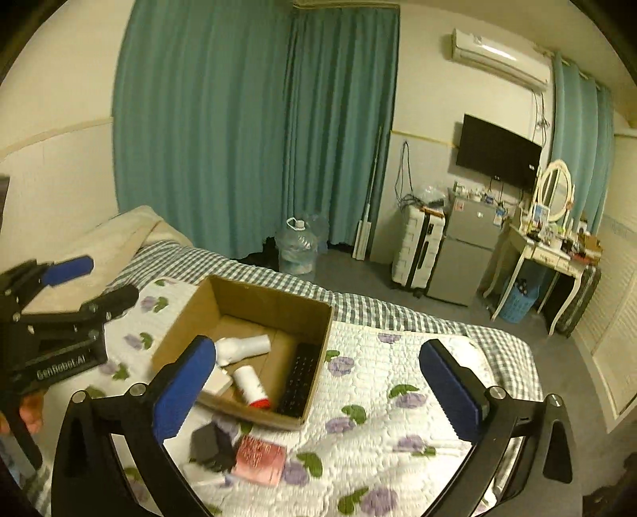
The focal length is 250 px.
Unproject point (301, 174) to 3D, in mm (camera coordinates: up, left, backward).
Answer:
(859, 150, -2171)

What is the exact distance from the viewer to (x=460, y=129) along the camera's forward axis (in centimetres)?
147.2

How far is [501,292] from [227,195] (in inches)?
93.63

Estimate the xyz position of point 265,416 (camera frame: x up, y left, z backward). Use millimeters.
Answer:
(-178, 62, -250)

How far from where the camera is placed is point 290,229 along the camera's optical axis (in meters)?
1.663

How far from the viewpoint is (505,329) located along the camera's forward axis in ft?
4.766

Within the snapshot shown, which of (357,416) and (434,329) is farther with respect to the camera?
(434,329)

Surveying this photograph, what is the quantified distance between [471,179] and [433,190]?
0.453 m

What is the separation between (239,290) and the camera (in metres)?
0.393

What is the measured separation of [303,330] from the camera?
42.8 centimetres

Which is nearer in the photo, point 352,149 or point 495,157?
point 495,157

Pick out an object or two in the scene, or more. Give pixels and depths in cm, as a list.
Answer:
- pink packet (261, 459): 25.2 cm
- black charger (211, 444): 23.5 cm
- black remote (301, 378): 36.5 cm

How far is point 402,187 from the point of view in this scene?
6.121ft

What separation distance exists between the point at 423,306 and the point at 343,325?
1.447 meters

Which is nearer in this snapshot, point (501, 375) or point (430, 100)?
point (501, 375)

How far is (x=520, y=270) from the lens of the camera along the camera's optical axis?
156.0cm

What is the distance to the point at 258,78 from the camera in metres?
1.373

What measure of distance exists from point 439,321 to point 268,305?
14.93 inches
